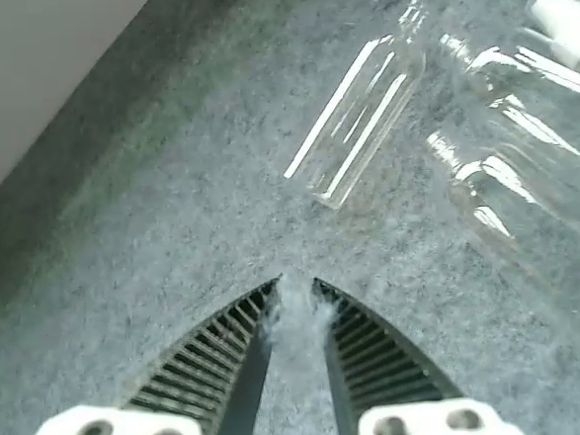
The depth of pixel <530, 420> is 18 cm.
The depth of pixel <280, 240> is 27 cm.
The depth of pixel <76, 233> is 40 cm.
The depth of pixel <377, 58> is 25 cm.
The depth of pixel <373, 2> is 26 cm.
